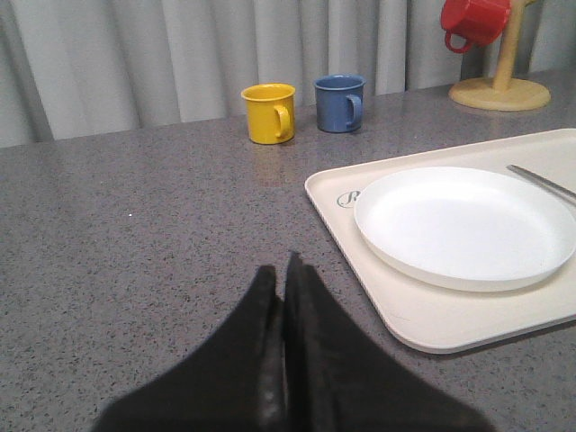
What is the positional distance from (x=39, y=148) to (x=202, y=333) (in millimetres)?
508

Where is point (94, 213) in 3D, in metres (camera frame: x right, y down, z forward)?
(-0.214, 0.020, 0.490)

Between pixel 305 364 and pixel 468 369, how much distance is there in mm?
243

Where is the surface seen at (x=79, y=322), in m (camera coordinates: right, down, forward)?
(-0.161, 0.097, 0.343)

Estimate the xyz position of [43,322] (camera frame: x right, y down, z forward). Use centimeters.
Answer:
(-19.0, 9.8, 34.6)

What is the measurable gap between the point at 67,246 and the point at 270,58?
1.455ft

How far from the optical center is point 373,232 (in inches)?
16.15

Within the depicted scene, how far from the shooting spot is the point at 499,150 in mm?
556

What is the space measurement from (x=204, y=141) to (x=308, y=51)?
0.24 meters

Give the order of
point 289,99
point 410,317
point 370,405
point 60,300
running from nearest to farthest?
point 370,405
point 410,317
point 60,300
point 289,99

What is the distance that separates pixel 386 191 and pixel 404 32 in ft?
1.39

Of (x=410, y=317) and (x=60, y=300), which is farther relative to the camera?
(x=60, y=300)

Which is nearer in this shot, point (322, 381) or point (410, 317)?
point (322, 381)

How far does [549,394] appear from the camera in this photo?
26.1cm

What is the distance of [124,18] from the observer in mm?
662

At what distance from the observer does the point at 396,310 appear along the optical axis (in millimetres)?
326

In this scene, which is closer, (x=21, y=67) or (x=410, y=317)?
(x=410, y=317)

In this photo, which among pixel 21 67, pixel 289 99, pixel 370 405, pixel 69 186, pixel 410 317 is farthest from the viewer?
pixel 21 67

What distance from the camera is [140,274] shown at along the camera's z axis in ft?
1.27

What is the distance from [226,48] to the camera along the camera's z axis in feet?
2.35

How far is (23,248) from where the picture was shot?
43.8 cm

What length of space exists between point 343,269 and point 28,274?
0.925ft

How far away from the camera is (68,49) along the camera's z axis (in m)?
0.65
